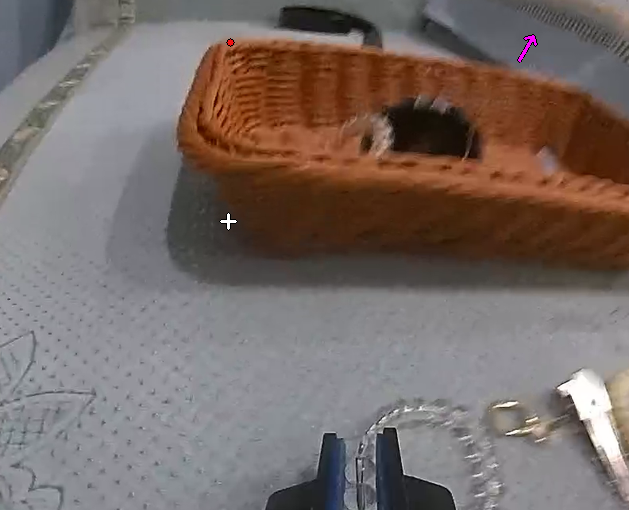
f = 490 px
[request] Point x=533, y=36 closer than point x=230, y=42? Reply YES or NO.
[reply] NO
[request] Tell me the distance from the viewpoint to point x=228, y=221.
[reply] Approx. 24.2 centimeters
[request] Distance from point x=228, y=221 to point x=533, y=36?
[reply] Approx. 67.3 centimeters
